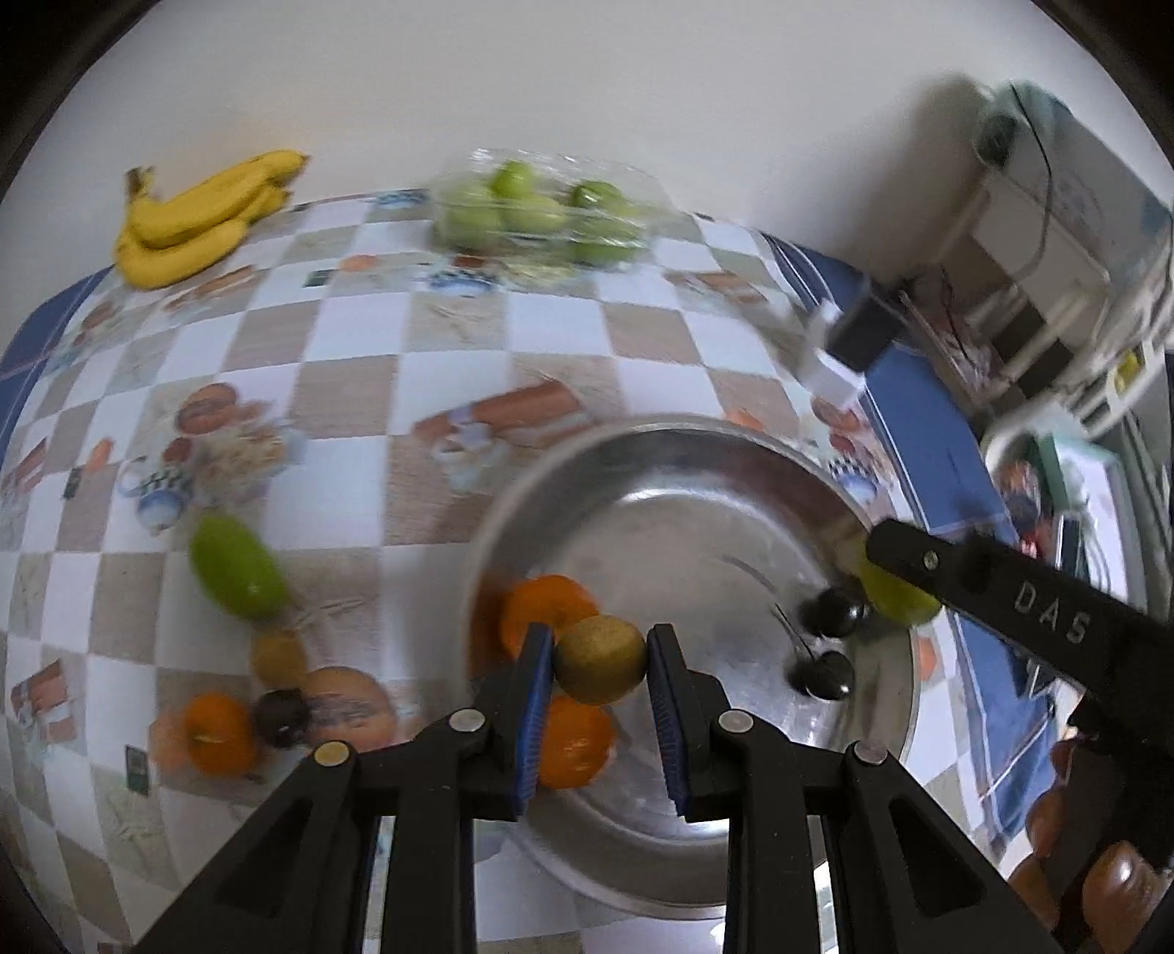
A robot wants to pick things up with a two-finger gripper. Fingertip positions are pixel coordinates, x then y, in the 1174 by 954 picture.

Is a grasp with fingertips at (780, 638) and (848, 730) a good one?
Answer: Yes

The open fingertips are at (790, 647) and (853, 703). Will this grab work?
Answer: Yes

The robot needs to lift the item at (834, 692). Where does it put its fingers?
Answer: [[786, 638], [852, 719]]

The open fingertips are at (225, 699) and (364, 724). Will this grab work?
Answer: No

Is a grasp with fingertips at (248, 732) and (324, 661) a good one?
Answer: No

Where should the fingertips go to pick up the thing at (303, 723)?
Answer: [[246, 658], [327, 739]]

